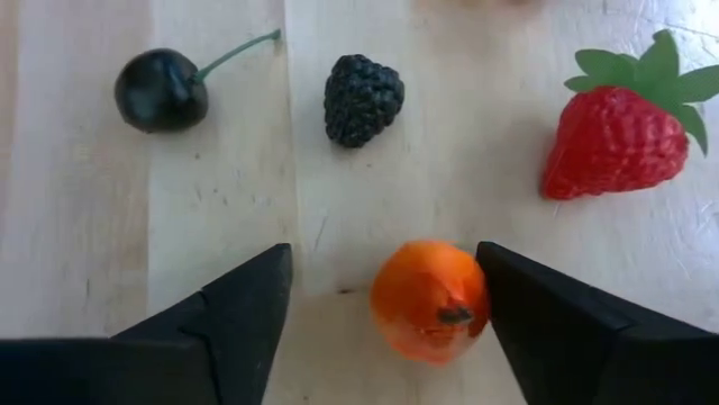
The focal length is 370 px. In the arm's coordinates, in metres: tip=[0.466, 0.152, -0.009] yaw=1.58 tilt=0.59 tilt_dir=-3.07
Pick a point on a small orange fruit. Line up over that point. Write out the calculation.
Small orange fruit: at (429, 303)
Spot straight below the gripper: (393, 262)
Error right in the image ≈ 0.007 m
Error up in the image ≈ -0.010 m
Image right, in the arm's axes = (cos(yaw), sin(yaw)) = (cos(1.58), sin(1.58)) = (-0.009, 1.000)
Image up, in the arm's axes = (-sin(yaw), cos(yaw)) = (-1.000, -0.009)
Move = error right × image right + error up × image up = 0.007 × (-0.009, 1.000) + (-0.010) × (-1.000, -0.009) = (0.010, 0.007) m
Goal = tip + move = (0.466, 0.152) + (0.010, 0.007) = (0.476, 0.159) m
Length of the move = √(0.010² + 0.007²) = 0.012 m
Lined up before the move (within 0.02 m)? 0.012 < 0.02, so yes
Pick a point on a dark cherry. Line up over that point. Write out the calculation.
Dark cherry: at (161, 91)
Spot straight below the gripper: (393, 262)
Error right in the image ≈ -0.063 m
Error up in the image ≈ 0.044 m
Image right, in the arm's axes = (cos(yaw), sin(yaw)) = (cos(1.58), sin(1.58)) = (-0.009, 1.000)
Image up, in the arm's axes = (-sin(yaw), cos(yaw)) = (-1.000, -0.009)
Move = error right × image right + error up × image up = -0.063 × (-0.009, 1.000) + 0.044 × (-1.000, -0.009) = (-0.043, -0.063) m
Goal = tip + move = (0.466, 0.152) + (-0.043, -0.063) = (0.423, 0.089) m
Length of the move = √((-0.043)² + (-0.063)²) = 0.076 m
Lined up before the move (within 0.02 m)? 0.076 ≥ 0.02, so no
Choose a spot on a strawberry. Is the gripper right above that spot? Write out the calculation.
Strawberry: at (612, 137)
Spot straight below the gripper: (393, 262)
Error right in the image ≈ 0.055 m
Error up in the image ≈ 0.030 m
Image right, in the arm's axes = (cos(yaw), sin(yaw)) = (cos(1.58), sin(1.58)) = (-0.009, 1.000)
Image up, in the arm's axes = (-sin(yaw), cos(yaw)) = (-1.000, -0.009)
Move = error right × image right + error up × image up = 0.055 × (-0.009, 1.000) + 0.030 × (-1.000, -0.009) = (-0.030, 0.055) m
Goal = tip + move = (0.466, 0.152) + (-0.030, 0.055) = (0.436, 0.207) m
Length of the move = √((-0.030)² + 0.055²) = 0.063 m
Lined up (within 0.02 m)? 0.063 ≥ 0.02, so no
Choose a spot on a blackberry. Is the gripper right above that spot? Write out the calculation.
Blackberry: at (363, 100)
Spot straight below the gripper: (393, 262)
Error right in the image ≈ -0.009 m
Error up in the image ≈ 0.043 m
Image right, in the arm's axes = (cos(yaw), sin(yaw)) = (cos(1.58), sin(1.58)) = (-0.009, 1.000)
Image up, in the arm's axes = (-sin(yaw), cos(yaw)) = (-1.000, -0.009)
Move = error right × image right + error up × image up = -0.009 × (-0.009, 1.000) + 0.043 × (-1.000, -0.009) = (-0.043, -0.009) m
Goal = tip + move = (0.466, 0.152) + (-0.043, -0.009) = (0.423, 0.143) m
Length of the move = √((-0.043)² + (-0.009)²) = 0.044 m
Lined up (within 0.02 m)? 0.044 ≥ 0.02, so no
